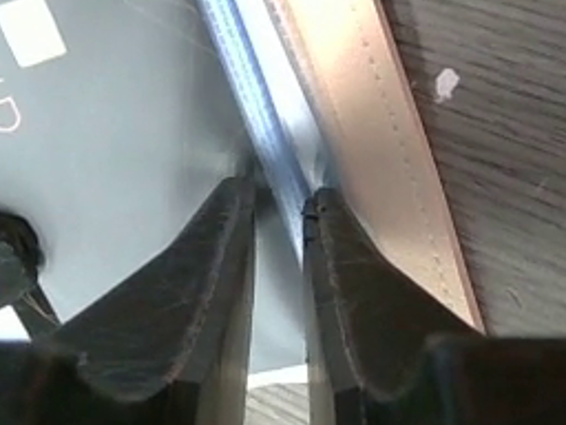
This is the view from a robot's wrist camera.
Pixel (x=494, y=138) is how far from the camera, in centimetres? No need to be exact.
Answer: ~13 cm
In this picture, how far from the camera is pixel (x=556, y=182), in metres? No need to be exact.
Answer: ~0.13 m
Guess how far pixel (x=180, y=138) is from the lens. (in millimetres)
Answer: ~147 mm
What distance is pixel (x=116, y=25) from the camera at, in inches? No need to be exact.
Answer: ~6 in
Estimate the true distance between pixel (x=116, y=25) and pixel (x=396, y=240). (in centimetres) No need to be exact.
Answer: ~6 cm
